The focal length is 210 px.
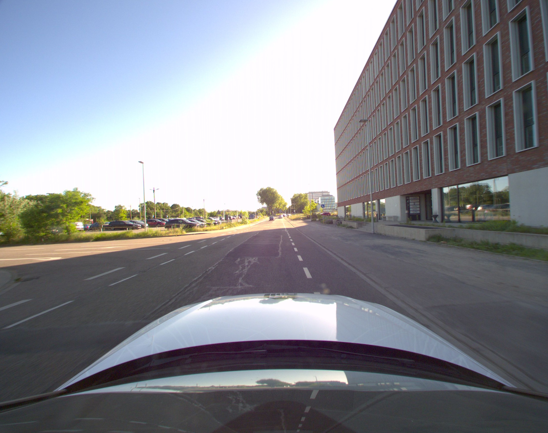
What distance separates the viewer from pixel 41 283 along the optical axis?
20.5 feet

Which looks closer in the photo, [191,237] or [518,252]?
[518,252]

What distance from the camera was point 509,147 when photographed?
1026 centimetres

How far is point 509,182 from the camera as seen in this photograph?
406 inches

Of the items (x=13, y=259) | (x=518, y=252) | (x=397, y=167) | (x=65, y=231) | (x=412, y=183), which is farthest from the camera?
(x=65, y=231)

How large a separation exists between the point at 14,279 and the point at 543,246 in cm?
1731

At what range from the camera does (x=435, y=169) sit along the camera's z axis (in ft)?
50.6

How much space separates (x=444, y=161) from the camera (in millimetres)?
14487

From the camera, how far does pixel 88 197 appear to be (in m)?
24.0

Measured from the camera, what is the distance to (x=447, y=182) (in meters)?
14.3

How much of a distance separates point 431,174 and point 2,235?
4259 cm

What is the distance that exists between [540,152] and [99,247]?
25.7m

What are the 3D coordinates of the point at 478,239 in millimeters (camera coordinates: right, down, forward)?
(8703, 1045, 8911)

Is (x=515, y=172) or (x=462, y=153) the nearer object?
(x=515, y=172)

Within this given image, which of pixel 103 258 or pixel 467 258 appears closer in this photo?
pixel 467 258

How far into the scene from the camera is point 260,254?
27.8ft

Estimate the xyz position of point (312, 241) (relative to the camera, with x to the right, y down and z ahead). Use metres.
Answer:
(2.26, 1.68, 13.53)

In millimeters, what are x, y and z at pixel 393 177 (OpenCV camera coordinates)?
(12424, -3971, 21948)

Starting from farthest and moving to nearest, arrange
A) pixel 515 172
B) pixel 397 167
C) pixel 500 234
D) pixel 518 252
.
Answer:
1. pixel 397 167
2. pixel 515 172
3. pixel 500 234
4. pixel 518 252

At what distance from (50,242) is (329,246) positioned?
2800 centimetres

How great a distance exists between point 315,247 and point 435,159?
1238cm

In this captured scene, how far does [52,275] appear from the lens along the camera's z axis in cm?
717

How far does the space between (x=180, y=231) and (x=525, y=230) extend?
1069 inches
